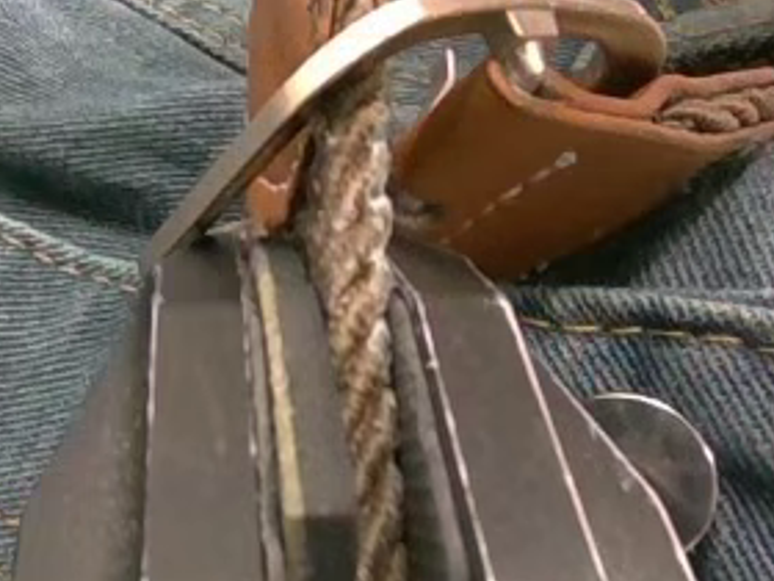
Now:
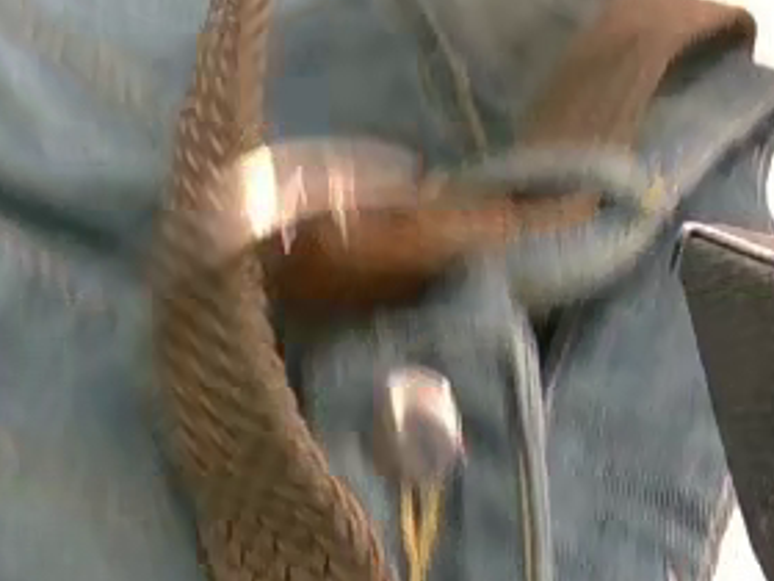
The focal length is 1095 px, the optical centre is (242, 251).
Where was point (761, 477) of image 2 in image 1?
on the gripper
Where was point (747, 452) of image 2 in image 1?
on the gripper
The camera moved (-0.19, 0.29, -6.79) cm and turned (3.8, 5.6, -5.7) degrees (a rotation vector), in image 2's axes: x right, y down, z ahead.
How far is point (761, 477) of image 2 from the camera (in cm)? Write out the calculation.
Match in image 1: it moves with the camera, so can't triangulate
Depth by eye ≈ 8.3 cm
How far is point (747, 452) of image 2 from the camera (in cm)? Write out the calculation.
Match in image 1: it moves with the camera, so can't triangulate
Depth by eye ≈ 8.5 cm
